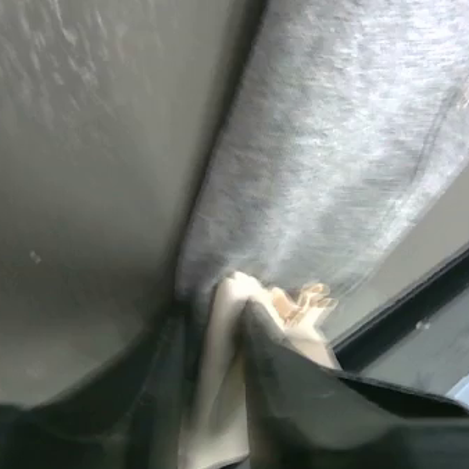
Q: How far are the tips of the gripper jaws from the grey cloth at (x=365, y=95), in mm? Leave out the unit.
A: 69
